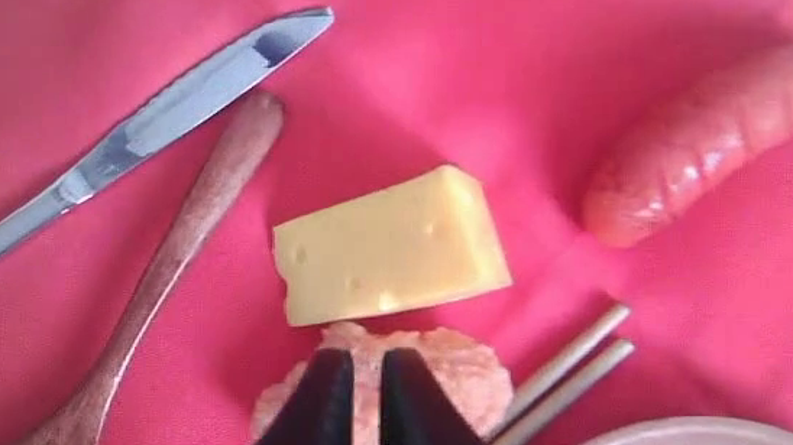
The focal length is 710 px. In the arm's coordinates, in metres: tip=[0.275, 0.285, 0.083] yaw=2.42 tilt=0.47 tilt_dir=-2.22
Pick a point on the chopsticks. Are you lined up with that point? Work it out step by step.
Chopsticks: pixel (569, 350)
Spot straight below the gripper: (374, 349)
Offset right in the image ≈ 0.060 m
Offset up in the image ≈ 0.000 m
Image right, in the arm's axes = (cos(yaw), sin(yaw)) = (cos(2.42), sin(2.42)) = (-0.751, 0.661)
Image up, in the arm's axes = (-sin(yaw), cos(yaw)) = (-0.661, -0.751)
Move = offset right × image right + offset up × image up = 0.060 × (-0.751, 0.661) + 0.000 × (-0.661, -0.751) = (-0.045, 0.040) m
New position = tip + move = (0.275, 0.285) + (-0.045, 0.040) = (0.230, 0.325) m
Distance to move = √((-0.045)² + 0.040²) = 0.060 m
Lined up (within 0.02 m)? 0.060 ≥ 0.02, so no
